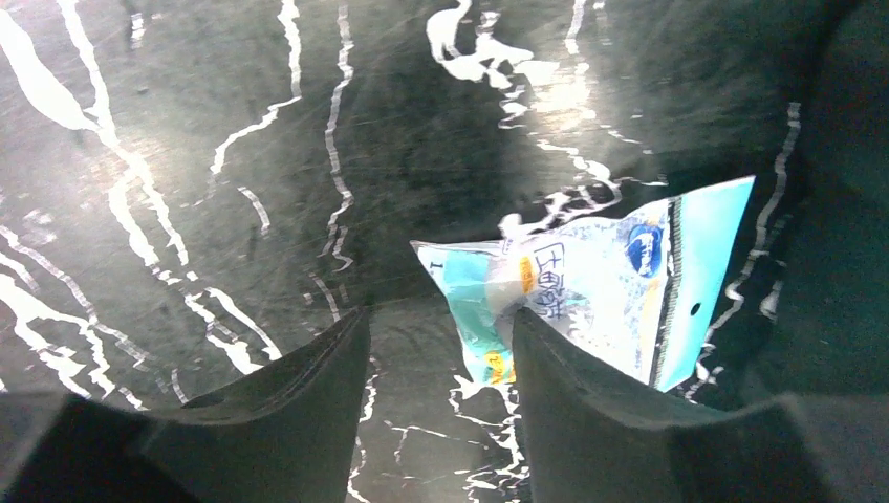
**How far is the teal packet displaced sideways from the gripper fingers?
A. left: 2.3 in
B. right: 2.3 in**
B

